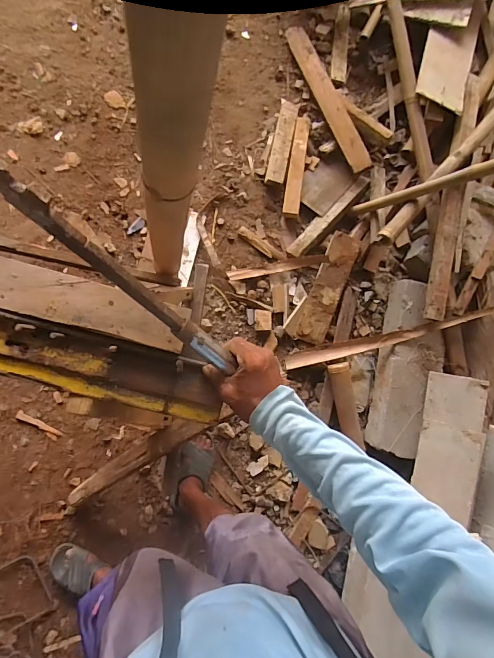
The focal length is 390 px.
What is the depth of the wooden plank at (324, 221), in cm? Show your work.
Opposite edges: (366, 177), (293, 257)
Physical span ≈ 38.1 cm
Span in the image = √((366 - 293)² + (257 - 177)²) = 108 px
Depth = focal length · physical span / span in the image = 390 · 38.1 / 108 = 137.6 cm
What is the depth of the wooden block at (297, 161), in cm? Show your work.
Opposite edges: (302, 116), (290, 218)
Physical span ≈ 36.0 cm
Span in the image = √((302 - 290)² + (218 - 116)²) = 103 px
Depth = focal length · physical span / span in the image = 390 · 36.0 / 103 = 136.3 cm
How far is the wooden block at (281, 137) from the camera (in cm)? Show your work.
Opposite edges: (290, 102), (274, 183)
Physical span ≈ 29.4 cm
Span in the image = √((290 - 274)² + (183 - 102)²) = 83 px
Depth = focal length · physical span / span in the image = 390 · 29.4 / 83 = 138.1 cm
